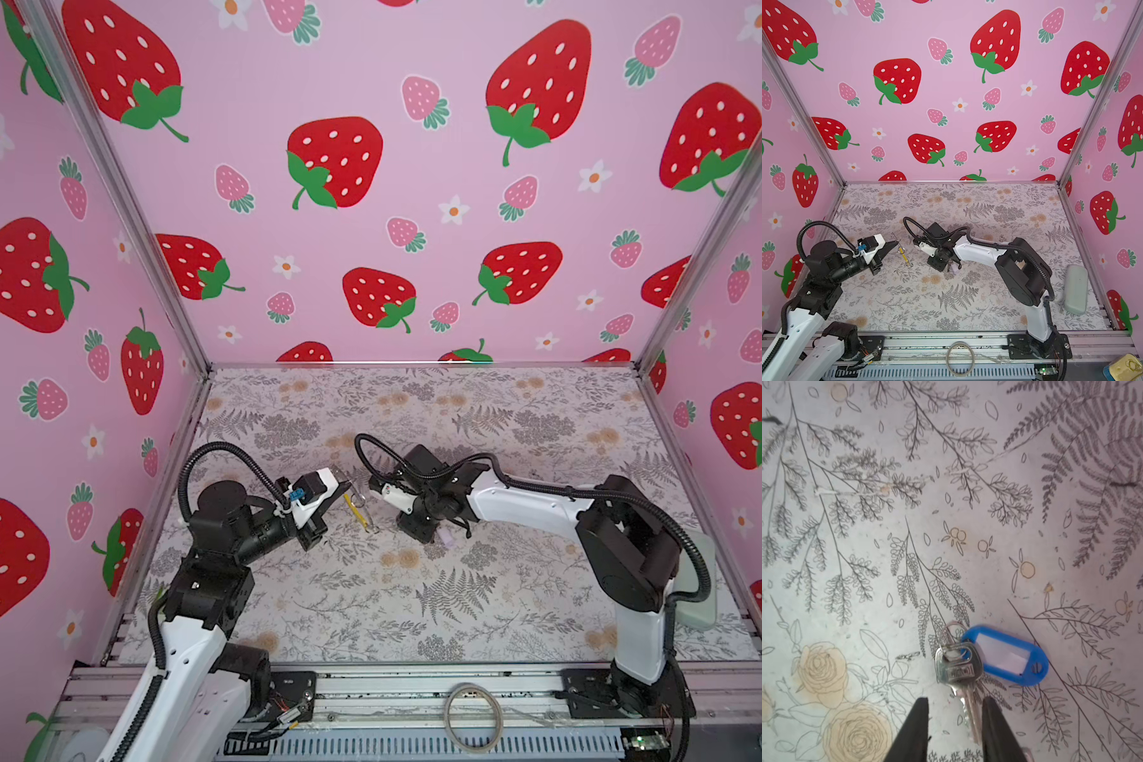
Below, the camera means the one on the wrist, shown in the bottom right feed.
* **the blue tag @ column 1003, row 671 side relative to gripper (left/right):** right
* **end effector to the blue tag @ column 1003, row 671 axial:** 1 inch
